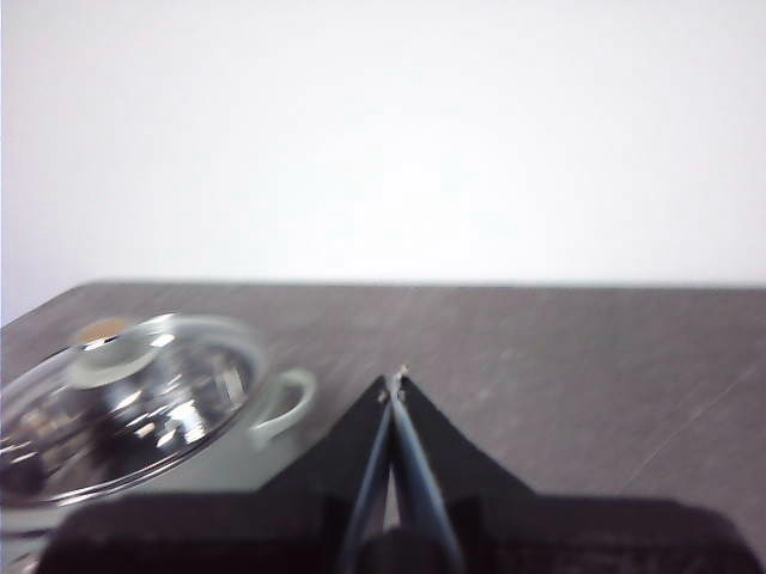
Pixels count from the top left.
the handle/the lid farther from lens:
The lid
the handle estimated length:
70 millimetres
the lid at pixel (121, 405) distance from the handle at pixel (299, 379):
204 millimetres
